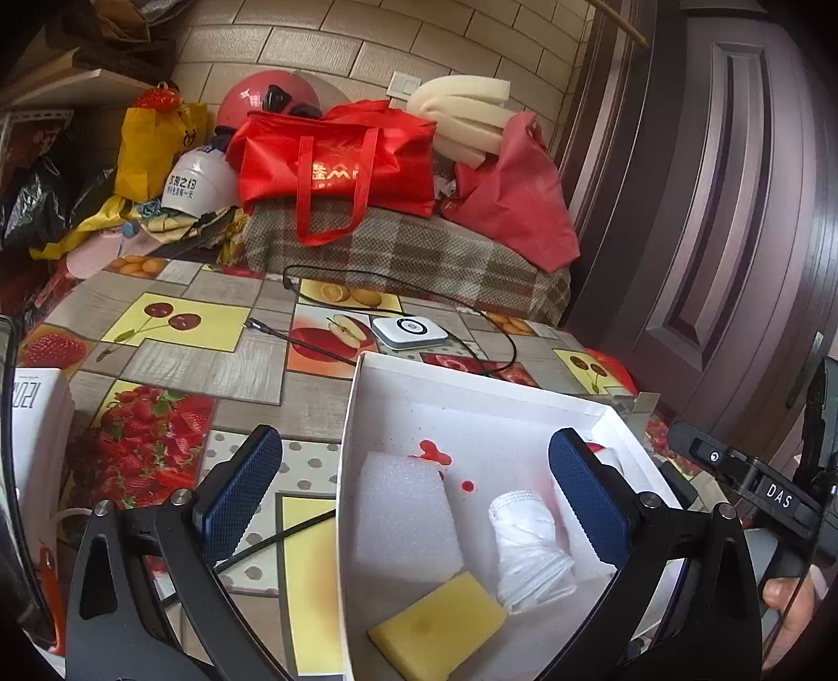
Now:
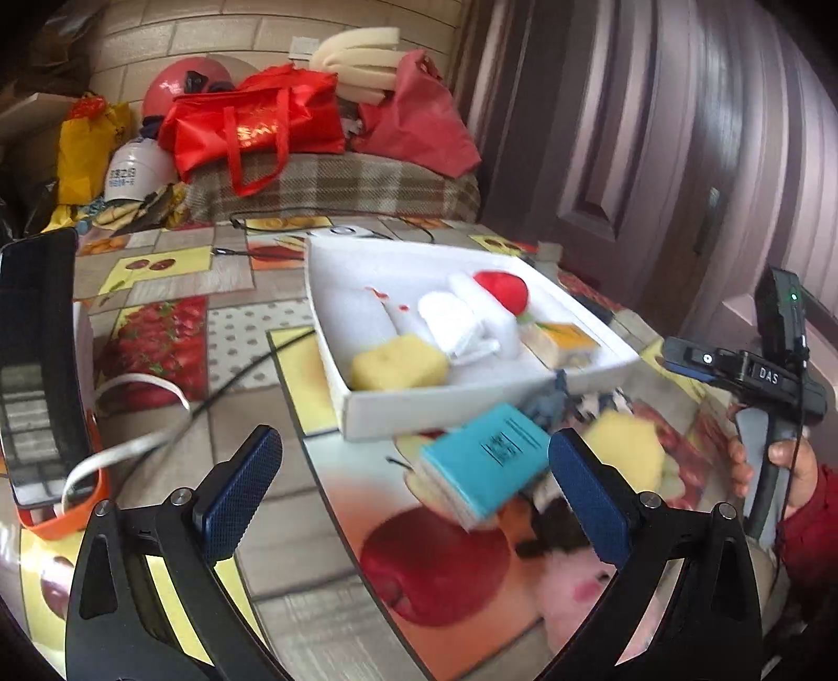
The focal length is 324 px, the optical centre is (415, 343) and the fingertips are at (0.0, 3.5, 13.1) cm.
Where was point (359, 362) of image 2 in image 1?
[388, 629]
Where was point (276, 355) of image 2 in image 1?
[282, 542]
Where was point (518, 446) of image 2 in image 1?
out of view
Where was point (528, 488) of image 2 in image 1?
out of view
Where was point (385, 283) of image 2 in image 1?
[451, 435]
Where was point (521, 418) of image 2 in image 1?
out of view
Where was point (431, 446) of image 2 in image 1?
out of view
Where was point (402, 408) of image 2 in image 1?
out of view
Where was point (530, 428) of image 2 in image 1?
out of view
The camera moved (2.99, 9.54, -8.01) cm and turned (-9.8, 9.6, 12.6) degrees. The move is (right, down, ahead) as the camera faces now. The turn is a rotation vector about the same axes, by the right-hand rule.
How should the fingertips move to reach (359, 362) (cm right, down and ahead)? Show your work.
In image 1: (388, 629)
Lens distortion: too large to triangulate
Estimated depth: about 19.5 cm
Right of the camera = (x - centre x) * depth / focal length = (359 - 415) * 19.5 / 324 = -3.4 cm
Down from the camera = (y - centre y) * depth / focal length = (362 - 343) * 19.5 / 324 = 1.1 cm
From the fingertips = (right, down, depth) - fingertips = (-3.4, 1.1, 19.5) - (0.0, 3.5, 13.1) = (-3.4, -2.4, 6.4) cm
Between the fingers? no
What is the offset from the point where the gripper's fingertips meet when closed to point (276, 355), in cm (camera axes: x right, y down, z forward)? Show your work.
In image 1: (282, 542)
Lens distortion: too large to triangulate
Estimated depth: about 23.3 cm
Right of the camera: about -10.7 cm
Down from the camera: about 0.9 cm
From the fingertips = (right, down, depth) - fingertips = (-10.7, 0.9, 23.3) - (0.0, 3.5, 13.1) = (-10.7, -2.6, 10.2) cm
Between the fingers? no
